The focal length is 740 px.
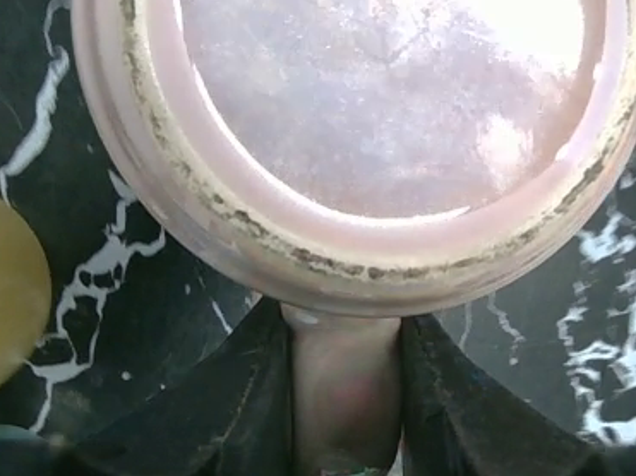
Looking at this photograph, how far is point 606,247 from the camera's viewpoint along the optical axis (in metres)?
0.305

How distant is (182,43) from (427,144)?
0.114ft

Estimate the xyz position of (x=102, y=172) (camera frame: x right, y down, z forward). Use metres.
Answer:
(-0.079, -0.024, 0.276)

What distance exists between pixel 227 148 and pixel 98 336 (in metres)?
0.202

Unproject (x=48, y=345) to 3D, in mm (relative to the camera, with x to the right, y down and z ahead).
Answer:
(-98, 39, 278)

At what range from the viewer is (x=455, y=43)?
10.0cm

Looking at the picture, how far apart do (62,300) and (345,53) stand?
0.210m

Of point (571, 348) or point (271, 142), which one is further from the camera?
point (571, 348)

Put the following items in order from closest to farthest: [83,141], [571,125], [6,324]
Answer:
[571,125] → [6,324] → [83,141]

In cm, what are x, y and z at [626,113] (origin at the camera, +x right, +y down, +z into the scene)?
(4.5, -1.8, 10.4)

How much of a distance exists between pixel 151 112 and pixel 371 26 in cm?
3.1

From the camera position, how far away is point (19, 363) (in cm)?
26.6

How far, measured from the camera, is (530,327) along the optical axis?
30.3cm

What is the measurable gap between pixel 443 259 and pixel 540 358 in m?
0.223

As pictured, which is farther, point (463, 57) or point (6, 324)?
point (6, 324)

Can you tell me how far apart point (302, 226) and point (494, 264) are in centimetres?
2.8

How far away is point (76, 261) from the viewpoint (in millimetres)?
277

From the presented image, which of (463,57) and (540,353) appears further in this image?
(540,353)

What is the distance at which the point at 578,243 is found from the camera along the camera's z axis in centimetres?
30.4

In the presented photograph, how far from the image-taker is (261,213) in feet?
0.316

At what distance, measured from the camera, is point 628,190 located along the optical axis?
1.002ft

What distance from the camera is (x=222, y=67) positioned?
97 mm

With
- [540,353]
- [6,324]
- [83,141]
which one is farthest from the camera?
[540,353]
